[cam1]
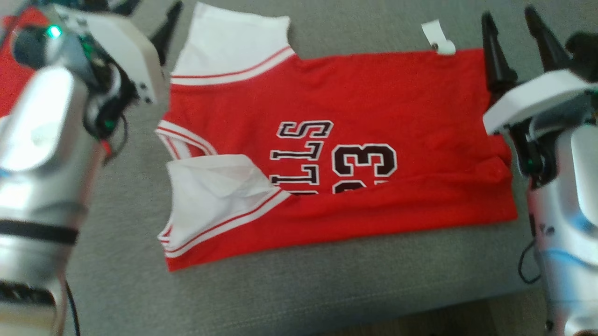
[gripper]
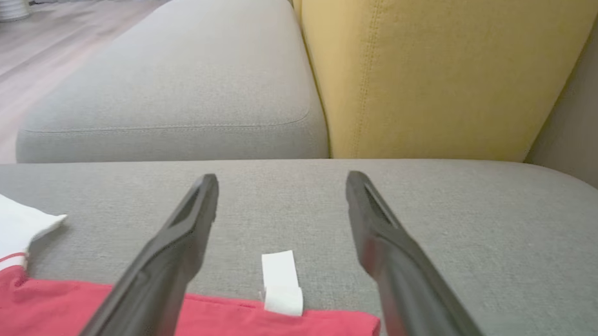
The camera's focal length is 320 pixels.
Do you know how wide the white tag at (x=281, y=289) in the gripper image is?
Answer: 2.6 cm.
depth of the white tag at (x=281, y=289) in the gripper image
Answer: 22.6 cm.
